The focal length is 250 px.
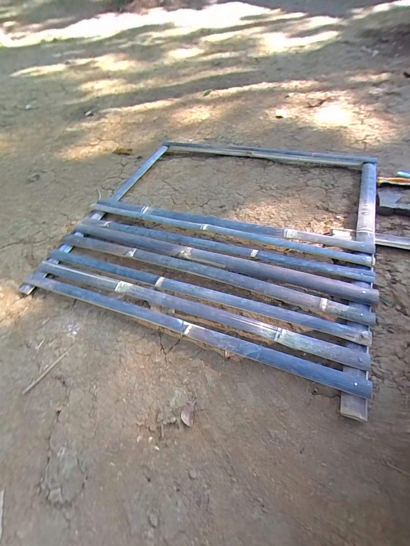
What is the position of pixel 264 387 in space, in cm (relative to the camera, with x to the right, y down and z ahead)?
(12.0, 22.8, 50.8)

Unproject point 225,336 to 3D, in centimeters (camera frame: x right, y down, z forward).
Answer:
(4.4, 13.7, 55.0)

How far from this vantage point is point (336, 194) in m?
0.879

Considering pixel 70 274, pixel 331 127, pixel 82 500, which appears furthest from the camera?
pixel 331 127

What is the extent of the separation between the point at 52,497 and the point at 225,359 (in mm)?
378

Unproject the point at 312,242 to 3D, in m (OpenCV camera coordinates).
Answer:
(0.298, -0.085, 0.705)

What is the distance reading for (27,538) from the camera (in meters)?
0.404

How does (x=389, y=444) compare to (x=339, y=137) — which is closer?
(x=389, y=444)

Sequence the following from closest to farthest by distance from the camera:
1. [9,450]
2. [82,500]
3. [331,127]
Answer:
[82,500], [9,450], [331,127]

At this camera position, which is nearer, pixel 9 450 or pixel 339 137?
pixel 9 450

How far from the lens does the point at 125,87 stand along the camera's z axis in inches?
83.58

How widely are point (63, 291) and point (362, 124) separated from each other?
4.790 feet

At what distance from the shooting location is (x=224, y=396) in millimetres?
509

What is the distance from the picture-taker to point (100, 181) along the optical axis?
3.735 ft

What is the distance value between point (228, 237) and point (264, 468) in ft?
1.868

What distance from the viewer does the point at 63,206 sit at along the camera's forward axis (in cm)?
104.1

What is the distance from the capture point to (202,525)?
398 millimetres

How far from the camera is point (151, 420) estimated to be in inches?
19.44

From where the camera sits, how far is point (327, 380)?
47.4 cm

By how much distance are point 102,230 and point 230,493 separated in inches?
30.11

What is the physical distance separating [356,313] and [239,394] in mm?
303

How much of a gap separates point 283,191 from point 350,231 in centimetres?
29.3

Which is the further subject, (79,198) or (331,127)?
(331,127)
